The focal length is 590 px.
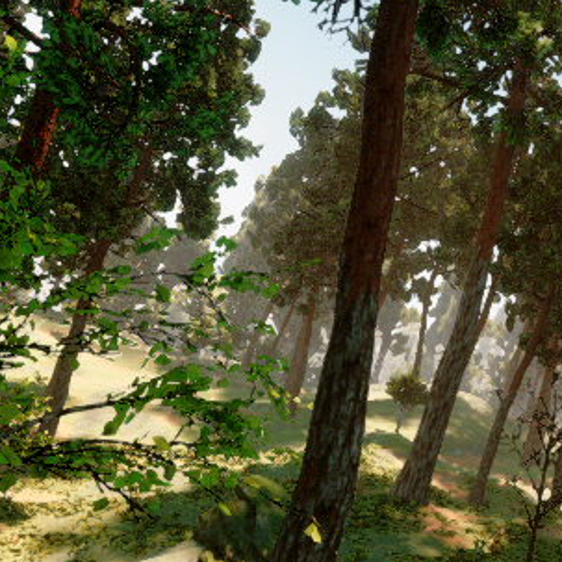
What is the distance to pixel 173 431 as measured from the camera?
41.5 metres

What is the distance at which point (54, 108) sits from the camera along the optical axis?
1849 centimetres

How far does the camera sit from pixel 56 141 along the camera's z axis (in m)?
31.1

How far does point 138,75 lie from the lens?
16.2 m

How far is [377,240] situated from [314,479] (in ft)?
12.1

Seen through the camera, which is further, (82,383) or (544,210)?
(82,383)

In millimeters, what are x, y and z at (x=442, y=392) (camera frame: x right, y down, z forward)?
(6773, 4599, 23555)

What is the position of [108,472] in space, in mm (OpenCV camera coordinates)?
(-2261, 2667, 8894)

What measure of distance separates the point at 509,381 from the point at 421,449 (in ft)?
153

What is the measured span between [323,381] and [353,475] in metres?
1.46

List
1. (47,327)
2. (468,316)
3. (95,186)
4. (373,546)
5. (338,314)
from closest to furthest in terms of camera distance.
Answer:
1. (338,314)
2. (373,546)
3. (468,316)
4. (95,186)
5. (47,327)

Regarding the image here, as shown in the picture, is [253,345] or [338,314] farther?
[253,345]

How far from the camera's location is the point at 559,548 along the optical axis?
19013mm

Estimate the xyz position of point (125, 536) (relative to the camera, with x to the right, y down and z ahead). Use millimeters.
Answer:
(-4871, 8537, 21110)

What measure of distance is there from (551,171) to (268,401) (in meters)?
34.8

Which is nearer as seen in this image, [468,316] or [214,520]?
[214,520]

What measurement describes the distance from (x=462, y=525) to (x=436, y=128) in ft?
112

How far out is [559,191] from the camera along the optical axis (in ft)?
90.7

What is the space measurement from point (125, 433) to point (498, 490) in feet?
77.8

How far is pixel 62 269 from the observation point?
42.5 metres

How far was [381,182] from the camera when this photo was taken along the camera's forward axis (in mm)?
9147

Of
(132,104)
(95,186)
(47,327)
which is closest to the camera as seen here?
(132,104)

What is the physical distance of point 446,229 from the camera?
4205 centimetres
